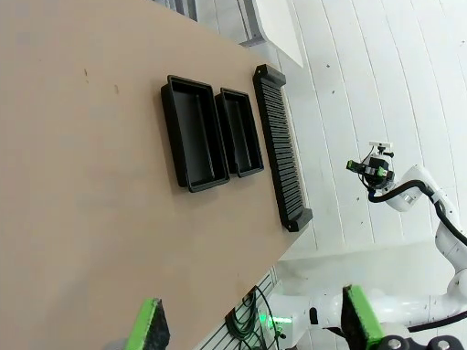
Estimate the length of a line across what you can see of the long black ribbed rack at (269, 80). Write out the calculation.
Physical size ≈ 47.3 cm
Edges: (266, 65), (299, 231)
Size in the image = √((299 - 266)² + (231 - 65)²) = 169 px
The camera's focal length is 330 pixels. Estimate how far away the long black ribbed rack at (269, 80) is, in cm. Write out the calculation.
Depth = focal length × physical size / size in the image = 330 × 47.3 / 169 = 92.4 cm
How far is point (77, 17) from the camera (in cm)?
33.9
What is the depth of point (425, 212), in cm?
186.8
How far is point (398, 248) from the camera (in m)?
1.932
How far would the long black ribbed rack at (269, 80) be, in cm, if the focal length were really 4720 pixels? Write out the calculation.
Depth = focal length × physical size / size in the image = 4720 × 47.3 / 169 = 1321.0 cm
